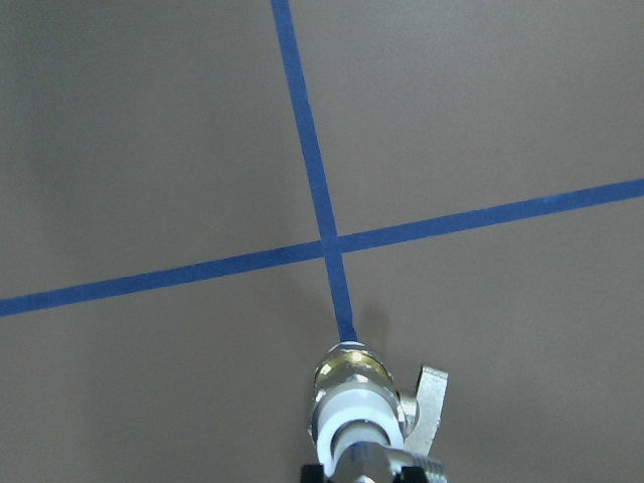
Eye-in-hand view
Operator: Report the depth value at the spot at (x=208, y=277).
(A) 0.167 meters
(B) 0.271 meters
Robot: (B) 0.271 meters
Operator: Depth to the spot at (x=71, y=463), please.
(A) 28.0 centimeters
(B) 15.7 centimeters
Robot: (A) 28.0 centimeters
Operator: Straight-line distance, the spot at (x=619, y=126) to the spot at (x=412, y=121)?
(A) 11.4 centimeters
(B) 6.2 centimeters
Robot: (A) 11.4 centimeters
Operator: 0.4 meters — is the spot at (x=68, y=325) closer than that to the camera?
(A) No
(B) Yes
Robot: (B) Yes
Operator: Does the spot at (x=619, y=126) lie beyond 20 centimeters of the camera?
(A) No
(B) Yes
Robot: (B) Yes
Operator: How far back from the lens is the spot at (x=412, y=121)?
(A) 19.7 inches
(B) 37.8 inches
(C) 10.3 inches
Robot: (C) 10.3 inches
